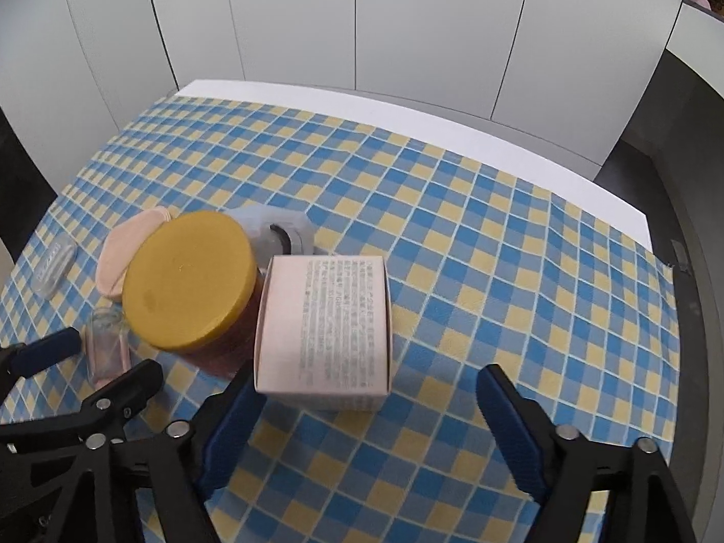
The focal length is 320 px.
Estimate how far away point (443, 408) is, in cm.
13.5
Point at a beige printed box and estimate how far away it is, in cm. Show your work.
Location: (323, 320)
Opposite edges: (256, 331), (392, 333)
Apparent size = sqrt((392 - 256)**2 + (333 - 331)**2) = 136 px
Actual size ~ 4.5 cm
Depth = focal length * actual size / apparent size = 320 * 4.5 / 136 = 10.6 cm
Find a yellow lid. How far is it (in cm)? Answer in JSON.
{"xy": [190, 280], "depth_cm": 9.6}
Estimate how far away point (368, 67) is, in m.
0.853
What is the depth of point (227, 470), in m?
0.070
